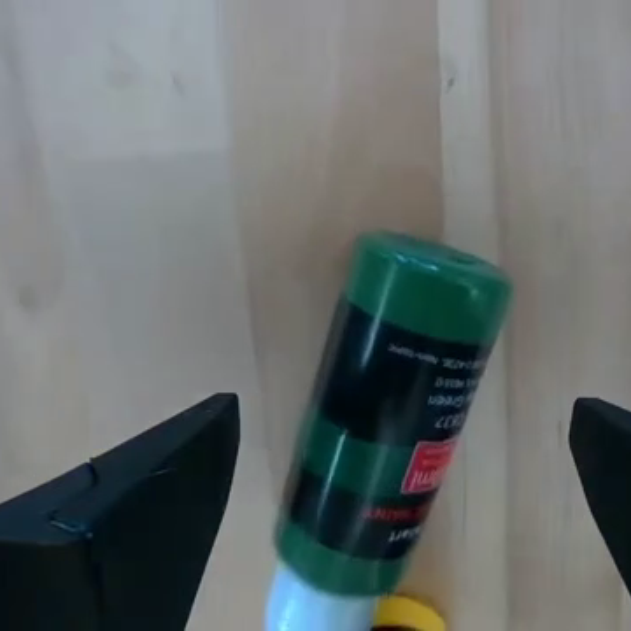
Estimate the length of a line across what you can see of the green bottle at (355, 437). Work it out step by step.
Physical size ≈ 3.2 cm
Endpoints: (303, 421), (447, 466)
Size in pixels = √((447 − 303)² + (466 − 421)²) = 151 px
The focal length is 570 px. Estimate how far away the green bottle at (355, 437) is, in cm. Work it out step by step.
Distance from the camera = focal length × physical size ÷ size in pixels = 570 × 3.2 ÷ 151 = 12.1 cm
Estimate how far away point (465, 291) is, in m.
0.107
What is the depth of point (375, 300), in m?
0.108
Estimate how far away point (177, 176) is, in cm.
13.1
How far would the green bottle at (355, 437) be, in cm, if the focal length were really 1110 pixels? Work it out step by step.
Distance from the camera = focal length × physical size ÷ size in pixels = 1110 × 3.2 ÷ 151 = 23.5 cm
